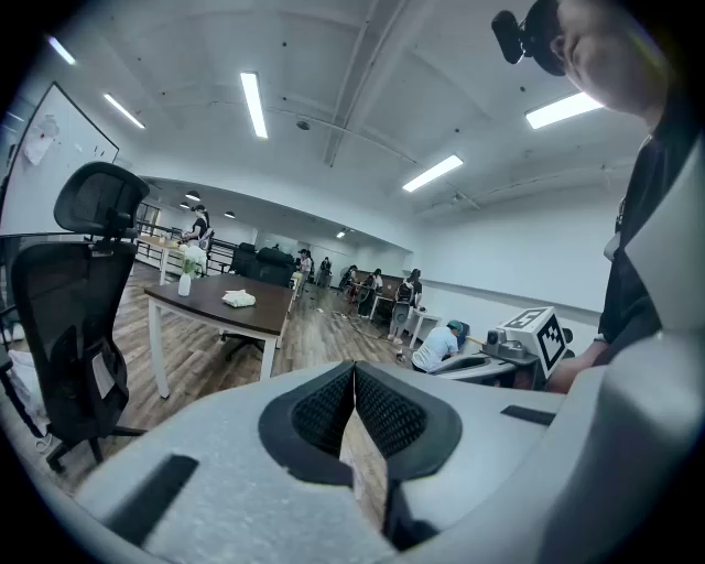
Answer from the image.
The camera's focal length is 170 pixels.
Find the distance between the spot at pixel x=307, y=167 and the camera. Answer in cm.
335.2
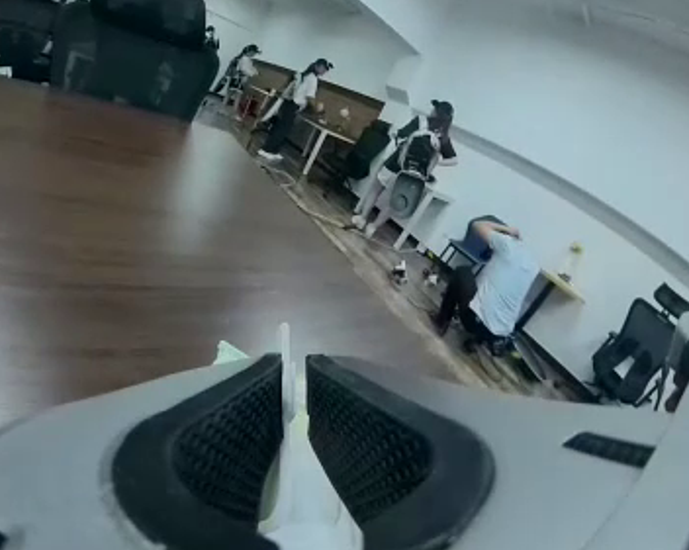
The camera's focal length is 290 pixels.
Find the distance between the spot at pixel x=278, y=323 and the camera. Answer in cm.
32.4
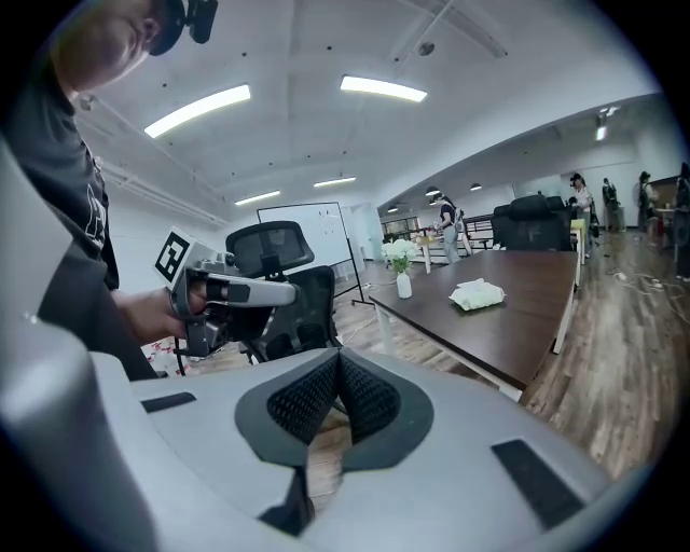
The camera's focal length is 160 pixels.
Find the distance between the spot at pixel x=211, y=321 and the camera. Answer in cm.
16.6
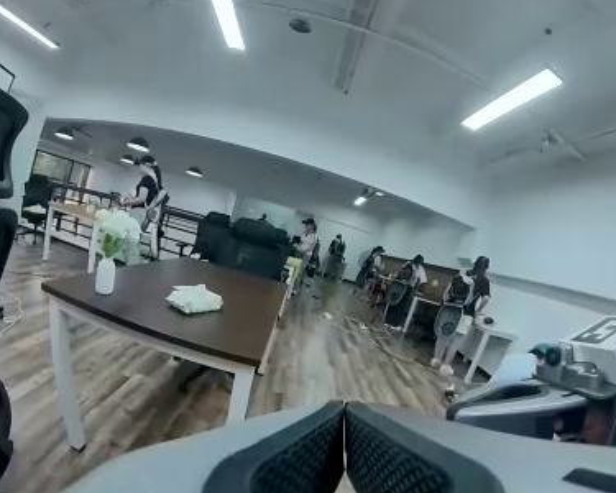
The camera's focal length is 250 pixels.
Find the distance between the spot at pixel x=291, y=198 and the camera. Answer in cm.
567.0
